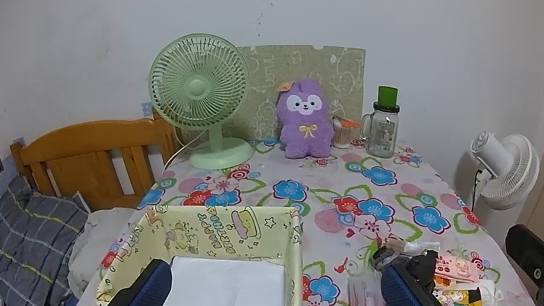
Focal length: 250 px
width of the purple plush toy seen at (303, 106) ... 12.7 centimetres
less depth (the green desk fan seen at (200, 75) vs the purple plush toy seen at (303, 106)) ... The green desk fan
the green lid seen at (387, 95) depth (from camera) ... 56.2 centimetres
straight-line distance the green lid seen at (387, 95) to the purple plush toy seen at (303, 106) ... 22.1 centimetres
